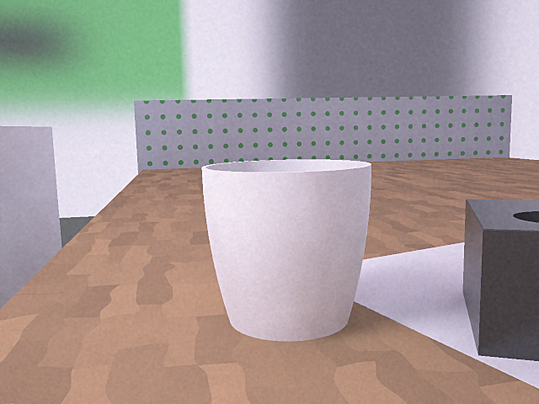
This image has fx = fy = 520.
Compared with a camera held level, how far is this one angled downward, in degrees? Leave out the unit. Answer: 8
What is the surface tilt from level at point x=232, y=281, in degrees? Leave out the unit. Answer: 80
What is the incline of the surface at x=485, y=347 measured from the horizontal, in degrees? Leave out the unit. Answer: 90
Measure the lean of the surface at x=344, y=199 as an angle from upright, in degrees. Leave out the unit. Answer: 3
